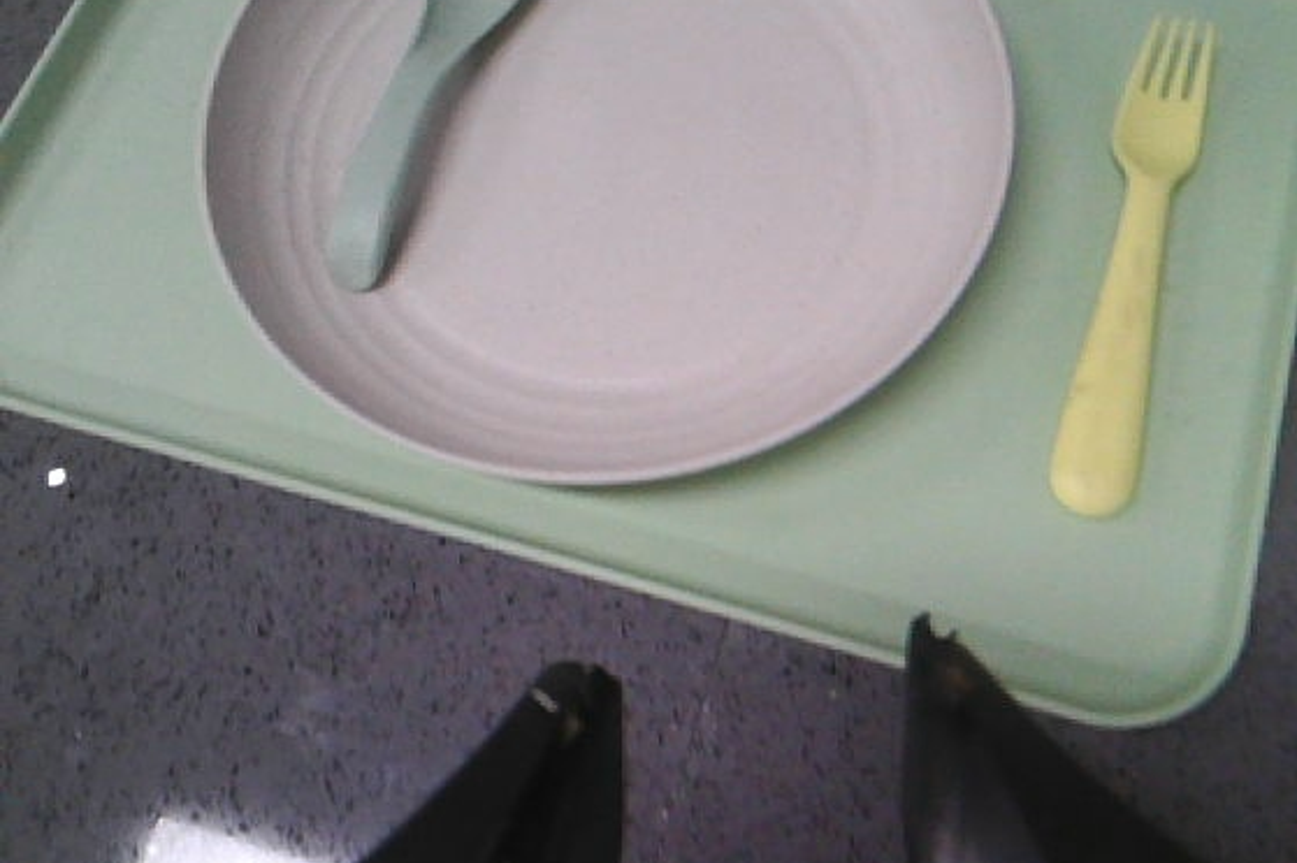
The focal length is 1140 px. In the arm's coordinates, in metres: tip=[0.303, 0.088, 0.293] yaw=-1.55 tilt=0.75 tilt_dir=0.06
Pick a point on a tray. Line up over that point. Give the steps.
Tray: pixel (910, 509)
Spot straight below the gripper: (795, 835)
Gap right in the image: about 0.034 m
Gap up in the image: about 0.080 m
Image right, in the arm's axes = (cos(yaw), sin(yaw)) = (cos(-1.55), sin(-1.55)) = (0.021, -1.000)
Image up, in the arm's axes = (-sin(yaw), cos(yaw)) = (1.000, 0.021)
Move = gap right * image right + gap up * image up = 0.034 * (0.021, -1.000) + 0.080 * (1.000, 0.021) = (0.081, -0.032) m
Target = tip + move = (0.303, 0.088) + (0.081, -0.032) = (0.384, 0.056) m
Length of the move = sqrt(0.081^2 + (-0.032)^2) = 0.087 m
Lined up before the move (within 0.02 m)? 0.087 >= 0.02, so no
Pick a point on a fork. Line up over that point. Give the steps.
Fork: pixel (1163, 110)
Spot straight below the gripper: (795, 835)
Gap right in the image: about 0.116 m
Gap up in the image: about 0.200 m
Image right, in the arm's axes = (cos(yaw), sin(yaw)) = (cos(-1.55), sin(-1.55)) = (0.021, -1.000)
Image up, in the arm's axes = (-sin(yaw), cos(yaw)) = (1.000, 0.021)
Move = gap right * image right + gap up * image up = 0.116 * (0.021, -1.000) + 0.200 * (1.000, 0.021) = (0.202, -0.112) m
Target = tip + move = (0.303, 0.088) + (0.202, -0.112) = (0.505, -0.024) m
Length of the move = sqrt(0.202^2 + (-0.112)^2) = 0.231 m
Lined up before the move (within 0.02 m)? 0.231 >= 0.02, so no
